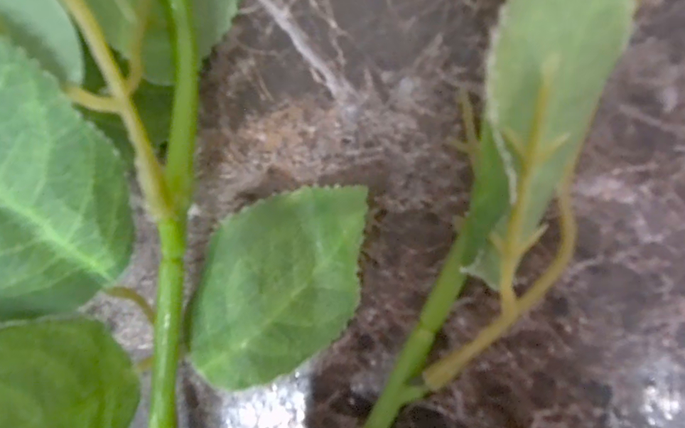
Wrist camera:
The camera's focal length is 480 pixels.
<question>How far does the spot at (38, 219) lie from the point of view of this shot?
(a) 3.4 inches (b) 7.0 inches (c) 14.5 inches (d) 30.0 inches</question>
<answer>a</answer>
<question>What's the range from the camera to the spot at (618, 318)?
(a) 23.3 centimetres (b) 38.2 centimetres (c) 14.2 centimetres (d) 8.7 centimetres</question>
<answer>d</answer>
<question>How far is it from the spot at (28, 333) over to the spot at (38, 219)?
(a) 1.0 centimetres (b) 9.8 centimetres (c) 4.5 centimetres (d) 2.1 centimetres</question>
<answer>d</answer>
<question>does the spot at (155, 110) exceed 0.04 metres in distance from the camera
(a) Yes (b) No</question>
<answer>a</answer>
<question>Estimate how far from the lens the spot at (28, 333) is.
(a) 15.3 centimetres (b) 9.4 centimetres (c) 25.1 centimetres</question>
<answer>b</answer>
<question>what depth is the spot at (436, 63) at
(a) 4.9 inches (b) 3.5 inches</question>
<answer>b</answer>
